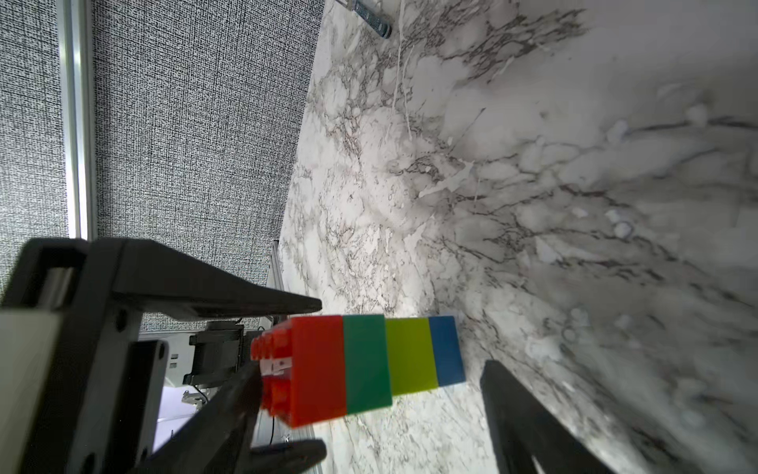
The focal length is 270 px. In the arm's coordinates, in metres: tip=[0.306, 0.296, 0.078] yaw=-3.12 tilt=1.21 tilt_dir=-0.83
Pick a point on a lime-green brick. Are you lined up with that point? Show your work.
Lime-green brick: pixel (409, 334)
Going straight down, the gripper lands at: (498, 367)
Gap right in the image ≈ -0.021 m
Gap up in the image ≈ 0.014 m
Image right, in the arm's axes = (cos(yaw), sin(yaw)) = (cos(-3.12), sin(-3.12)) = (-1.000, -0.022)
Image up, in the arm's axes = (-sin(yaw), cos(yaw)) = (0.022, -1.000)
Move = gap right · image right + gap up · image up = -0.021 · (-1.000, -0.022) + 0.014 · (0.022, -1.000) = (0.021, -0.014) m
New position = tip + move = (0.306, 0.296) + (0.021, -0.014) = (0.327, 0.282) m
Distance to move = √(0.021² + (-0.014)²) = 0.025 m
Lined up (within 0.02 m)? 0.025 ≥ 0.02, so no
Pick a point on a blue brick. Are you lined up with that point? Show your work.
Blue brick: pixel (448, 361)
Going straight down, the gripper lands at: (498, 367)
Gap right in the image ≈ -0.020 m
Gap up in the image ≈ 0.001 m
Image right, in the arm's axes = (cos(yaw), sin(yaw)) = (cos(-3.12), sin(-3.12)) = (-1.000, -0.022)
Image up, in the arm's axes = (-sin(yaw), cos(yaw)) = (0.022, -1.000)
Move = gap right · image right + gap up · image up = -0.020 · (-1.000, -0.022) + 0.001 · (0.022, -1.000) = (0.020, -0.001) m
New position = tip + move = (0.306, 0.296) + (0.020, -0.001) = (0.326, 0.295) m
Distance to move = √(0.020² + (-0.001)²) = 0.02002 m
Lined up (within 0.02 m)? 0.02002 ≥ 0.02, so no
